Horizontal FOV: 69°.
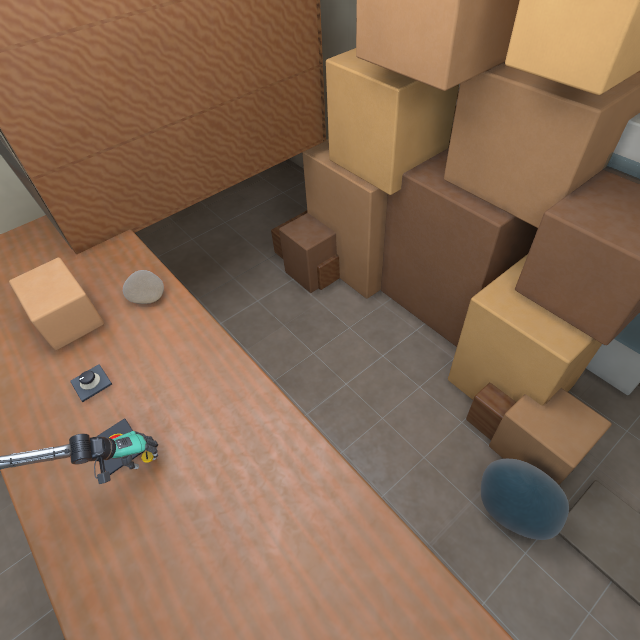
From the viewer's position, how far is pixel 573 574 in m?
2.004

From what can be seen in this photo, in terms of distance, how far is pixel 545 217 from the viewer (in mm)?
1822

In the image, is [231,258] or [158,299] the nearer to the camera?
[158,299]

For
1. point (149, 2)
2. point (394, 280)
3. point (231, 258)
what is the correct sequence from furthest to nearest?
1. point (231, 258)
2. point (394, 280)
3. point (149, 2)

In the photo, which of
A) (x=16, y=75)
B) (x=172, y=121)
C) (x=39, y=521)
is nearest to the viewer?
(x=39, y=521)

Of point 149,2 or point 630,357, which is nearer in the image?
point 149,2

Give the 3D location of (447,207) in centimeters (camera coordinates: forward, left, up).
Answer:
(226.5, -62.8, 55.4)

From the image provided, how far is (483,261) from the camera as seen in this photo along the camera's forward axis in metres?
2.267

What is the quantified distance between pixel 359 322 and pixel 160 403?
65.11 inches

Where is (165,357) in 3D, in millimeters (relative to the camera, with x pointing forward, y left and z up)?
(1692, 568, -138)

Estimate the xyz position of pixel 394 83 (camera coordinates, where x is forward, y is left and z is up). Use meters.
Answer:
(2.056, -0.333, 1.057)

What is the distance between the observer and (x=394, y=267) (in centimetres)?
288.3

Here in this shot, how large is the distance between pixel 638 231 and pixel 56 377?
2.199m

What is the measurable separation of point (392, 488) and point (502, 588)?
613 millimetres

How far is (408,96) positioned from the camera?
6.826ft

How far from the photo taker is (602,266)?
174.3 centimetres

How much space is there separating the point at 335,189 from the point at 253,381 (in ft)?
4.979

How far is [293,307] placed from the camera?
3.104m

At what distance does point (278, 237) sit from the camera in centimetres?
326.9

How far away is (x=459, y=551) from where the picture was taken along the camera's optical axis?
2086 millimetres

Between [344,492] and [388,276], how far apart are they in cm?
186.3

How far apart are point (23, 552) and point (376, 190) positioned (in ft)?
8.211

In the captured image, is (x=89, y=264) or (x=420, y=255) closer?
(x=89, y=264)
